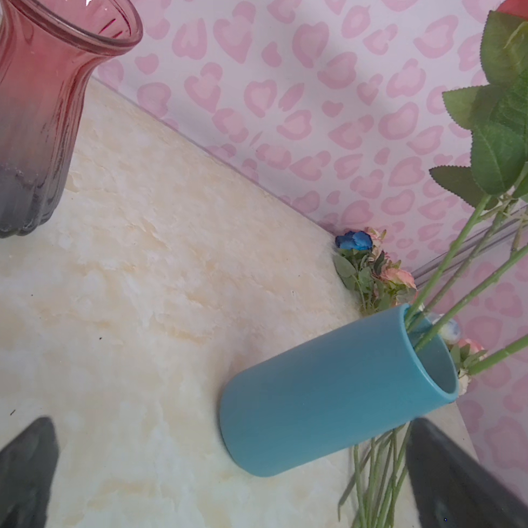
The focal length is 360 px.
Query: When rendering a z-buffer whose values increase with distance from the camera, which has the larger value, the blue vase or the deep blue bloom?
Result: the deep blue bloom
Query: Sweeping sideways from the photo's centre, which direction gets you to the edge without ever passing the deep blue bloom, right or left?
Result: left
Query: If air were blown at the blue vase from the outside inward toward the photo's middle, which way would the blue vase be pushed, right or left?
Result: left
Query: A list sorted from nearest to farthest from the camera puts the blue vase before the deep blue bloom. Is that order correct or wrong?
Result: correct
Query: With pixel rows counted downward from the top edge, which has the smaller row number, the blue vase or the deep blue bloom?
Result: the deep blue bloom
